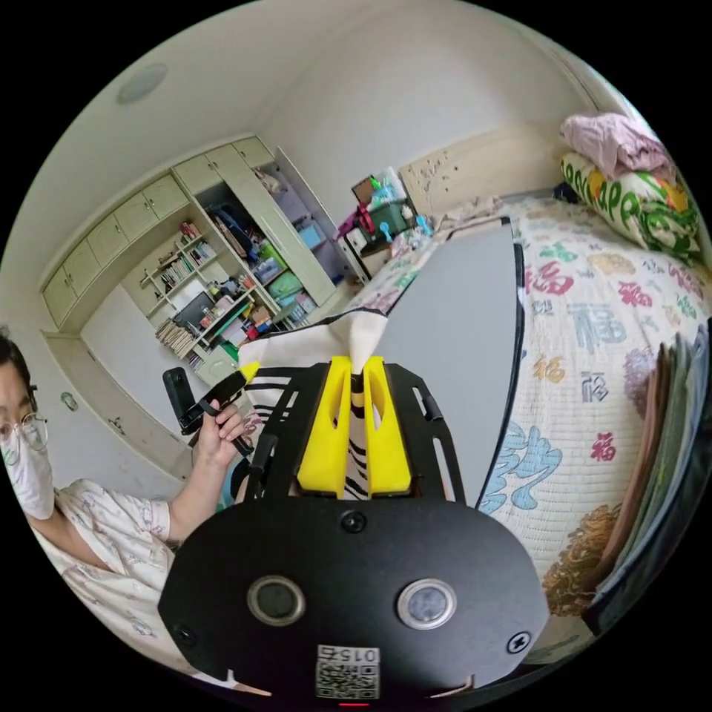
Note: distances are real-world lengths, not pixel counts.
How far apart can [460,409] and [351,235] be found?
9.156 feet

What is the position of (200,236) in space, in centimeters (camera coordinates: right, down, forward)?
(-247.8, -196.7, 251.9)

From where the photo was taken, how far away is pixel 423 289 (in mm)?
985

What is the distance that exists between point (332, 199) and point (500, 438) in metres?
3.606

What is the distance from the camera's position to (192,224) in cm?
238.4

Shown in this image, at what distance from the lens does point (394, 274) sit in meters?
1.461

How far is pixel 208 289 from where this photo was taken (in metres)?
2.798

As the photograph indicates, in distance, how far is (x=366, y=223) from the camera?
239.7 centimetres

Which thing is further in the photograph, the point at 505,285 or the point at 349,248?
the point at 349,248

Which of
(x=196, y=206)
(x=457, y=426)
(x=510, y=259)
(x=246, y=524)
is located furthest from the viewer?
(x=196, y=206)

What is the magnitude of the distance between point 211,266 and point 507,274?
12.815 ft

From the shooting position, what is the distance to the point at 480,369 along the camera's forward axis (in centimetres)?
48.1

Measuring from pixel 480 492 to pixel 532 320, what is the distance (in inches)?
20.26

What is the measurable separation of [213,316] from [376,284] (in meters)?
2.447

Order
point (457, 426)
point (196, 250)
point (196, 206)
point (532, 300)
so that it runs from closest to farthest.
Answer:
point (457, 426) → point (532, 300) → point (196, 206) → point (196, 250)

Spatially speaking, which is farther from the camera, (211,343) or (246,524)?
(211,343)

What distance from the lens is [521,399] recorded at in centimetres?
38.0

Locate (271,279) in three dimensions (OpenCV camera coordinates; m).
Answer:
(-1.273, -1.226, 2.981)

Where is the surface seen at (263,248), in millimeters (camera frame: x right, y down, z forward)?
(-1407, -1733, 2863)

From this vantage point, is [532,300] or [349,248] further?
[349,248]

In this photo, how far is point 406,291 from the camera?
1.080 meters

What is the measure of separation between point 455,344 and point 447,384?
15.2 centimetres

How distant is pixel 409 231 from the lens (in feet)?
6.506
